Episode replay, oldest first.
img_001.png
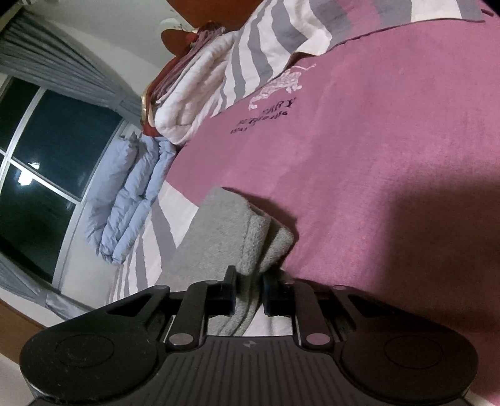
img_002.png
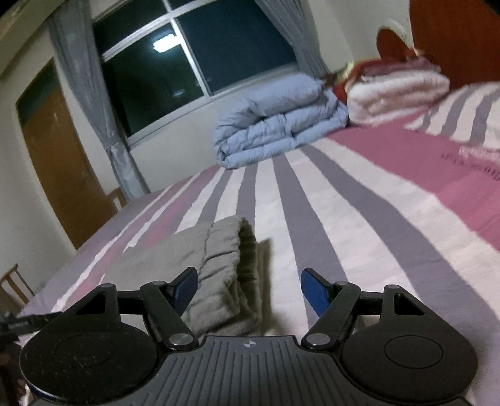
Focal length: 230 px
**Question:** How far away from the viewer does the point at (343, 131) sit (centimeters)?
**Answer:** 74.7

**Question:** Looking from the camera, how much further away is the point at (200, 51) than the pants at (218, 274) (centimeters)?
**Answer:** 127.6

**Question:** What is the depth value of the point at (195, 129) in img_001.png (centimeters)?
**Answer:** 77.3

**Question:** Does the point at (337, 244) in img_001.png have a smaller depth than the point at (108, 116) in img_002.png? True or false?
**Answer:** True

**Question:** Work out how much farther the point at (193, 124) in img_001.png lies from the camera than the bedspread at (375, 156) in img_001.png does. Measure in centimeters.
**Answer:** 64.6

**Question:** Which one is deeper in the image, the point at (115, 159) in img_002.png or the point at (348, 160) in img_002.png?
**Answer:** point at (115, 159) in img_002.png

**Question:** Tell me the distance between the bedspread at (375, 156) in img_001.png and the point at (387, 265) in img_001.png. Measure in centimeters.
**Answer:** 6.8

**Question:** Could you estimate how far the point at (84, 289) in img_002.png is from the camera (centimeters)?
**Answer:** 45.4

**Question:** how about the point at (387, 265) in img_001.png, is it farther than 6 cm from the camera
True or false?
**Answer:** True

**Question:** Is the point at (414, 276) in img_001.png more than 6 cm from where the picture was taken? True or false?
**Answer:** True

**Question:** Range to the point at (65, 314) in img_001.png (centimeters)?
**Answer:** 130.2

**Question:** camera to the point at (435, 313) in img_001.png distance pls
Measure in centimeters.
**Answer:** 6.5

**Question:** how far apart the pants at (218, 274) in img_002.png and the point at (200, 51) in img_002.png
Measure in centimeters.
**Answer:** 190.9

